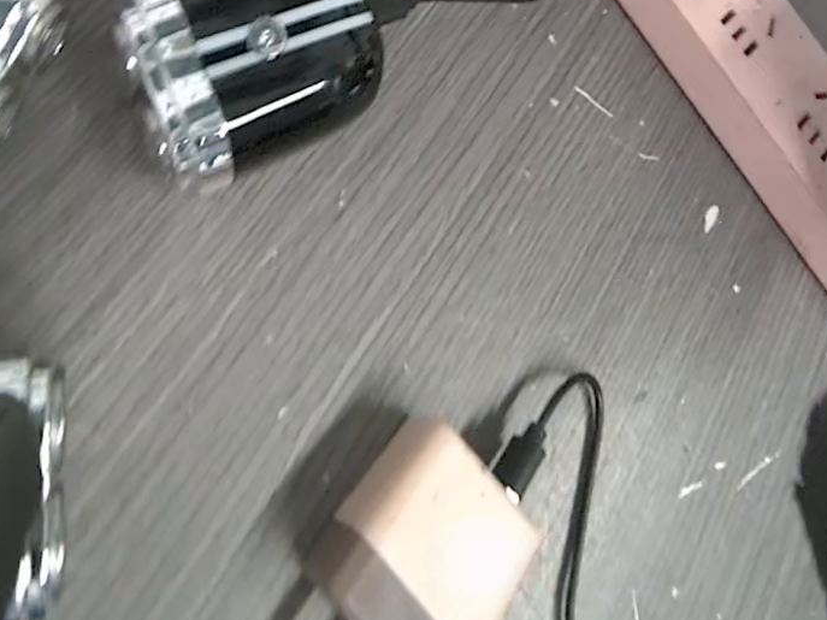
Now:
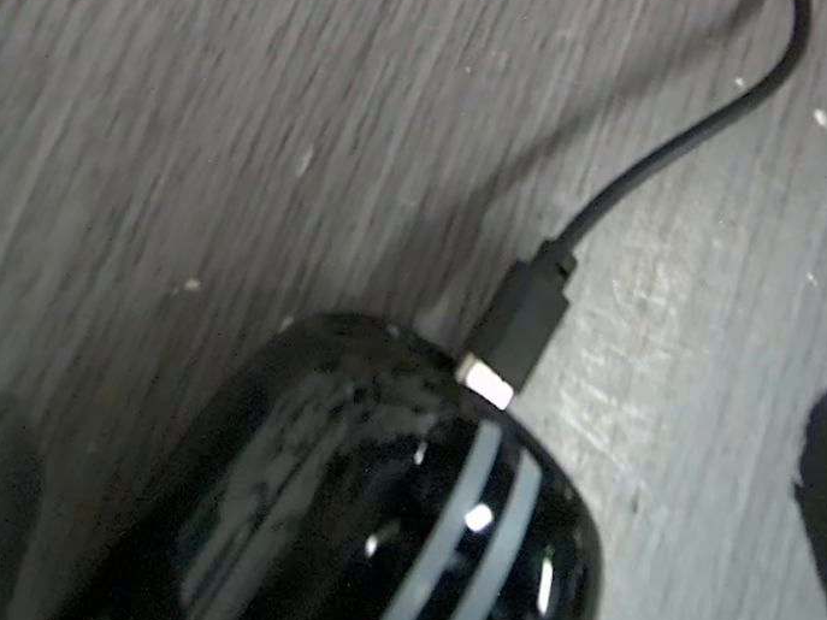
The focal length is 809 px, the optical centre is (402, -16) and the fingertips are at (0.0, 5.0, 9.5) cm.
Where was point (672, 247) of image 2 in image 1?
[462, 62]
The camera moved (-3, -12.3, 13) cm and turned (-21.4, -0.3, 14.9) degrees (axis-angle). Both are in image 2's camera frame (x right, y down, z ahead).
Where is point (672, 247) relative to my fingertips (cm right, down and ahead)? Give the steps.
Same point in image 1: (462, 62)
Lens distortion: small
With the camera's turn undone = (462, 62) rotated by (21.4, 0.3, -14.9) degrees = (447, -263)
Parallax in y = -263 - 247 = -510 px
Pixels from centre = -263 - (-16) = -247 px
Depth = (focal length · move down - pixels from centre · move ahead) / parallax = (809 · (-12.3) - (-247) · 13) / (-510) = (-9950.7 - (-3211)) / (-510) = -6739.7 / (-510) = 13.2 cm
Right of the camera ≈ 4.4 cm
Down from the camera ≈ 4.0 cm
Offset = (right, down, depth) - fingertips = (4.4, 4.0, 13.2) - (0.0, 5.0, 9.5) = (4.4, -1.0, 3.7) cm
Would the fingertips close on that exact spot? no
